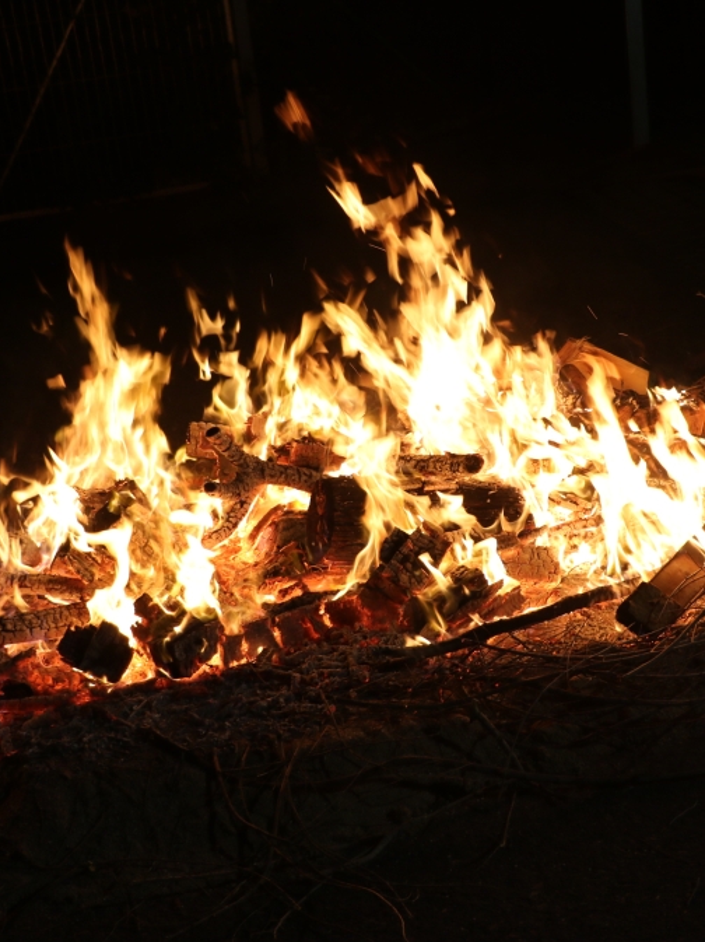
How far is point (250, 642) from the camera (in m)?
3.998
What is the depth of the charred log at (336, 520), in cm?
428.1
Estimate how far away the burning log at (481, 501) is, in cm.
449.2
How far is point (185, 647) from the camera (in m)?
3.859
